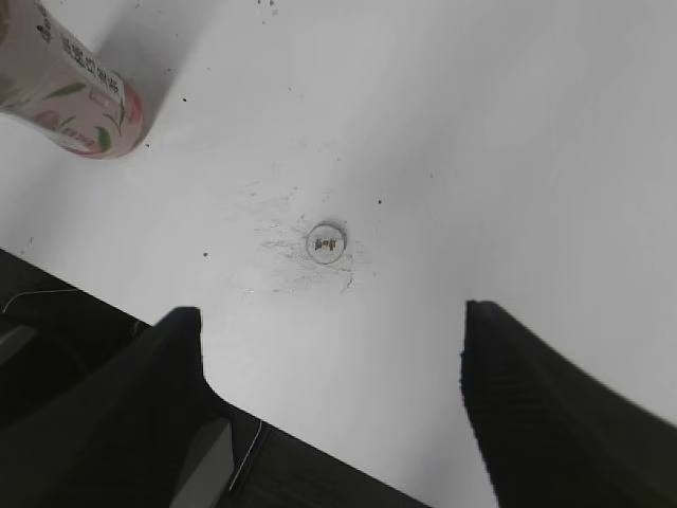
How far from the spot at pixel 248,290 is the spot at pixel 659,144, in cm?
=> 33.4 cm
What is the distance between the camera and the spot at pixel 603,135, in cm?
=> 40.1 cm
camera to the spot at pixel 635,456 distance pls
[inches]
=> 2.5 in
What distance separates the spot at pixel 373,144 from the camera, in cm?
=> 39.7 cm
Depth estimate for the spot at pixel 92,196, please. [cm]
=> 39.0 cm
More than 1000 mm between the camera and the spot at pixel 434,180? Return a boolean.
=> false
